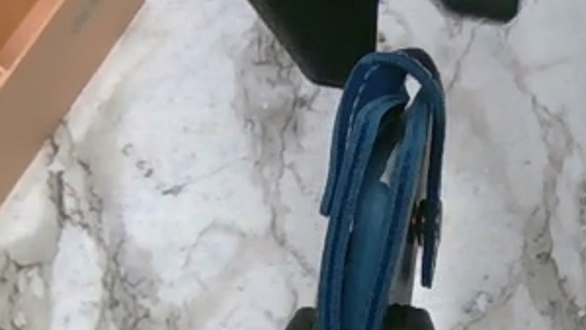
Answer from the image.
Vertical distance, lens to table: 31.5 centimetres
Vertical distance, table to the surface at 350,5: 17.4 centimetres
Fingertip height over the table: 17.6 centimetres
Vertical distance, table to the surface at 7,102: 3.2 centimetres
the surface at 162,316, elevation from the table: 0.0 centimetres
